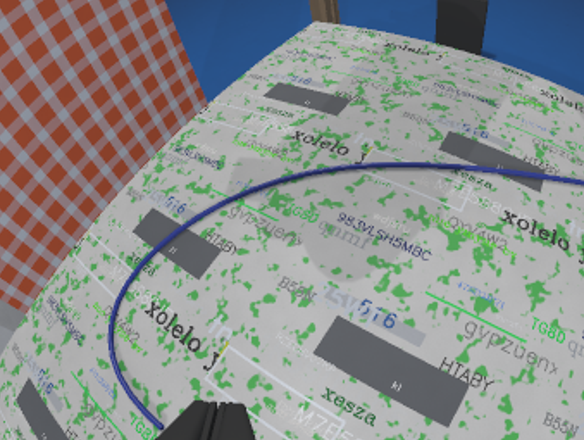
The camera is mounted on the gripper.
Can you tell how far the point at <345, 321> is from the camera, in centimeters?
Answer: About 17.3 centimeters
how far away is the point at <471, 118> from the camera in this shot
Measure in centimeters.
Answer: About 24.1 centimeters
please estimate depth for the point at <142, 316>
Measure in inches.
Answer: About 7.9 inches
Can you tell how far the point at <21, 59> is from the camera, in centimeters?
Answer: About 36.5 centimeters
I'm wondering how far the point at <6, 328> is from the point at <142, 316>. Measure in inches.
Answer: About 34.1 inches
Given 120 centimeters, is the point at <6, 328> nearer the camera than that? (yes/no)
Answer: Yes
